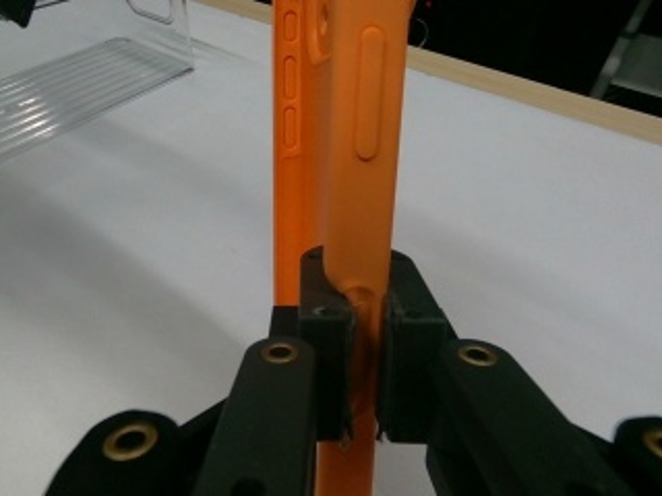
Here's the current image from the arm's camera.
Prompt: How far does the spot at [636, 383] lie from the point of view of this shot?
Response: 18.1 cm

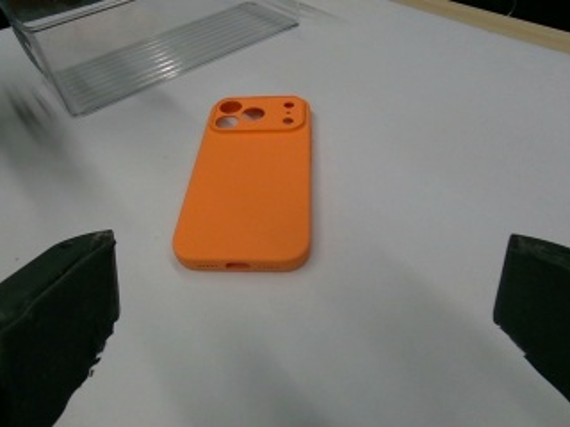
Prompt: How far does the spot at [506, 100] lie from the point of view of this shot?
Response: 30.2 cm

